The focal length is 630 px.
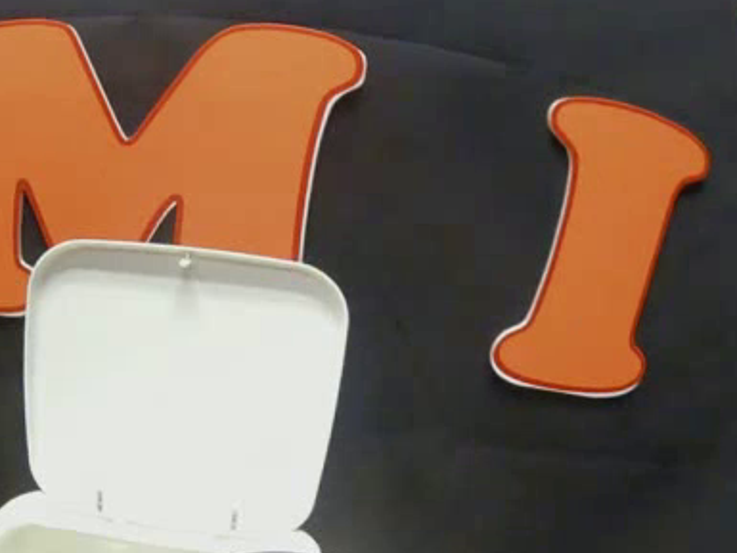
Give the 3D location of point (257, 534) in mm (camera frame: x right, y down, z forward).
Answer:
(-65, 176, 333)

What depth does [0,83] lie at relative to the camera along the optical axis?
397 mm

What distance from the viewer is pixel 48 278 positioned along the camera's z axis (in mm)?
307

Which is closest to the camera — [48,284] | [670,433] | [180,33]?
[48,284]

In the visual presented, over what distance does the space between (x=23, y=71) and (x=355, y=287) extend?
1.069 ft

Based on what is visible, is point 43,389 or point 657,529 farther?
point 657,529

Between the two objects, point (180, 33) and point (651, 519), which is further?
point (651, 519)

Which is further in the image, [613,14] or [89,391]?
[613,14]

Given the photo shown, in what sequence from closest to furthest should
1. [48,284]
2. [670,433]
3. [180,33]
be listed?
[48,284], [180,33], [670,433]

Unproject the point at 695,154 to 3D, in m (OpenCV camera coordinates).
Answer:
(0.284, -0.135, 0.470)

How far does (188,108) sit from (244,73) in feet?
0.162

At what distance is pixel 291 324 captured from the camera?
328 mm

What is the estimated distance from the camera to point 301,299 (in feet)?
1.071

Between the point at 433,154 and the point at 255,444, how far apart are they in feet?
0.902

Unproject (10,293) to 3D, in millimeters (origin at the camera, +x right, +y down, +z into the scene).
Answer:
(-286, 4, 436)

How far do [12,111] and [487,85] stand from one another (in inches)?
14.19

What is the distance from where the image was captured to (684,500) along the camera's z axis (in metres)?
0.523

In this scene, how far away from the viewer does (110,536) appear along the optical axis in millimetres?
301

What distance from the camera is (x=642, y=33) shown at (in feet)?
1.462

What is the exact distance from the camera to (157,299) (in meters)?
0.317

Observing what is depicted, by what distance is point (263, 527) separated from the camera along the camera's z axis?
341mm

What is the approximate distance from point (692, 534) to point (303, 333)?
0.486m

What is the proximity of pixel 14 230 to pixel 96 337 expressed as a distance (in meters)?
0.185
